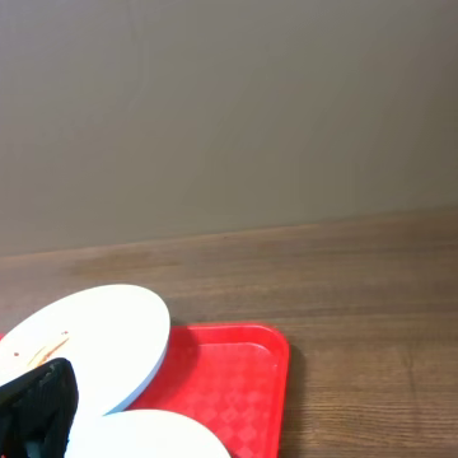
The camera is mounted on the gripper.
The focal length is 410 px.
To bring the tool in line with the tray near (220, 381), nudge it left.
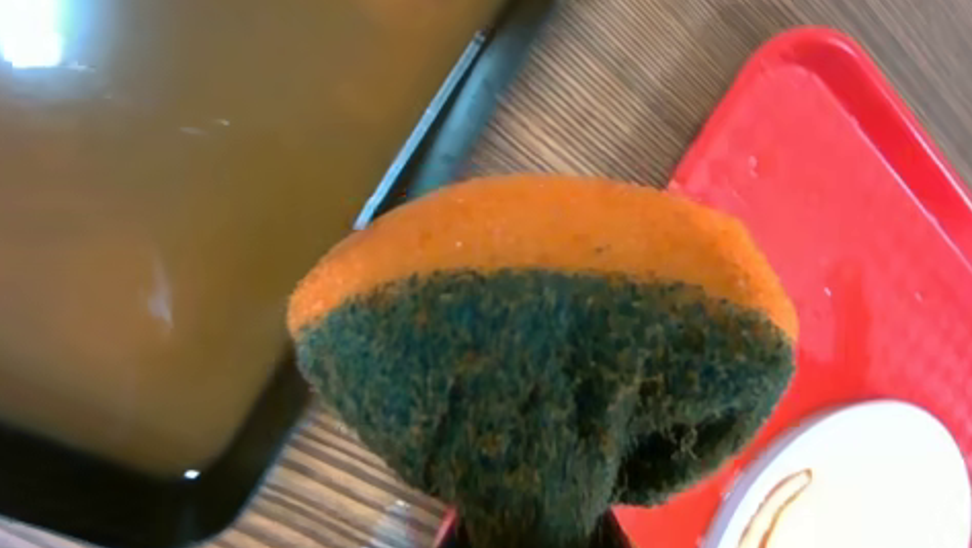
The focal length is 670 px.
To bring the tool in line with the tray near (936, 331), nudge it right.
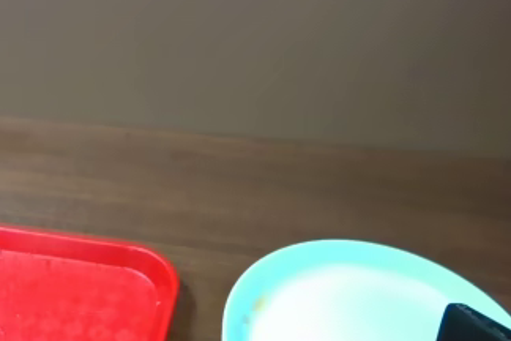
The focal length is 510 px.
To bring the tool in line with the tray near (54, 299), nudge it left.
